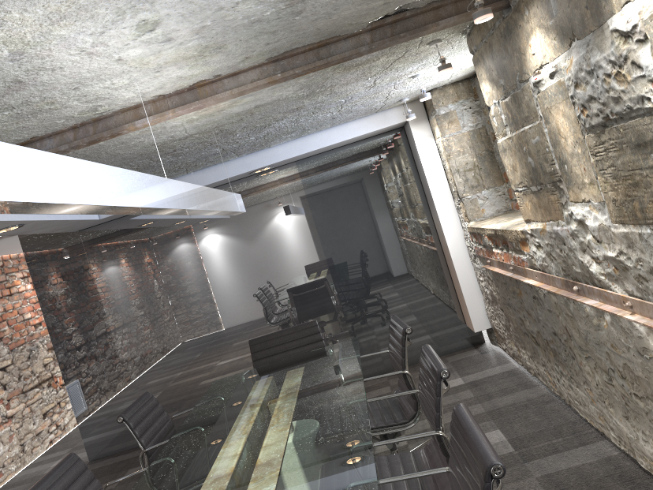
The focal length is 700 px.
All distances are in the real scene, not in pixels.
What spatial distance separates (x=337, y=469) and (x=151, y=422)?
1.75 meters

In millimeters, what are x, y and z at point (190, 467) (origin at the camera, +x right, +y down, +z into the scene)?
(-506, 826, 2603)

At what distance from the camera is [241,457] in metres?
2.54

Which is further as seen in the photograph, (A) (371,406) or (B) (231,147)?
(B) (231,147)

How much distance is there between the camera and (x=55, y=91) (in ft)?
7.90

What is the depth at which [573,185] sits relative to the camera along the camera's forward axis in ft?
9.23

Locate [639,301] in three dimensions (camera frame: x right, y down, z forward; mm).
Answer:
(1070, 191, 2434)

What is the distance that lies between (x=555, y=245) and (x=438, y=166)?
2.53 metres

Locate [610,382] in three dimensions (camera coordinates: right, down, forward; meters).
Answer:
(1.25, 0.61, 3.15)

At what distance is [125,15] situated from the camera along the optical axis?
193 centimetres

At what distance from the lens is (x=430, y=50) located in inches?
150

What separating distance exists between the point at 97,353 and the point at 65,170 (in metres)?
5.13

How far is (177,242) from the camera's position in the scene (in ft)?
20.3

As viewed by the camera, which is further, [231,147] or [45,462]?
[45,462]

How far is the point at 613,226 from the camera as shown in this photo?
2546 mm

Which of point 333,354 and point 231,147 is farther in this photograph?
point 231,147

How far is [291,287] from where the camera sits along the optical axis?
244 inches

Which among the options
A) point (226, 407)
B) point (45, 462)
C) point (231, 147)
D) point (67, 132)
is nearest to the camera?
point (67, 132)

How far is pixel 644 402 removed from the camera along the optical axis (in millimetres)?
2805

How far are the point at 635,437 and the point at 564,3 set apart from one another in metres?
1.82

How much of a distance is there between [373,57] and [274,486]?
2238 millimetres

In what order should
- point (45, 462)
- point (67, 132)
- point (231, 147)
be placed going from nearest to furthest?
1. point (67, 132)
2. point (231, 147)
3. point (45, 462)

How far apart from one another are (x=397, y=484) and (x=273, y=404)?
0.80m
